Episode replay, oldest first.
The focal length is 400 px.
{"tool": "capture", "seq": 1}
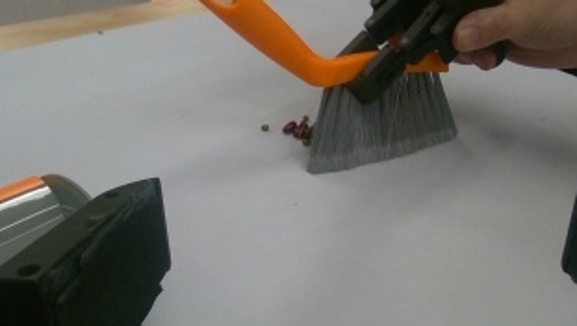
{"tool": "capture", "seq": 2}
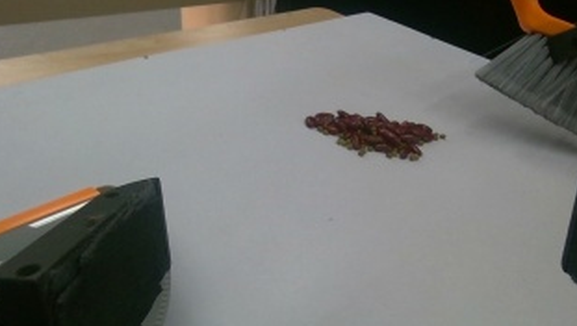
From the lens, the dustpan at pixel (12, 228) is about 22.5 centimetres away.
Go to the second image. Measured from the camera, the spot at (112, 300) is 6.8 centimetres away.
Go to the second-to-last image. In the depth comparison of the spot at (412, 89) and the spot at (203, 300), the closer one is the spot at (203, 300).
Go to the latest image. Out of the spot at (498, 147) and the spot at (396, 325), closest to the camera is the spot at (396, 325).
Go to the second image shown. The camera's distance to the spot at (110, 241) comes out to 6.9 centimetres.
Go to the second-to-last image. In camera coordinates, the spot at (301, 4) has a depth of 56.2 centimetres.
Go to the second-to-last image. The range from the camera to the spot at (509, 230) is 25.3 centimetres.
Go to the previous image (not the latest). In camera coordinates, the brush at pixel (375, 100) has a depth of 29.4 centimetres.
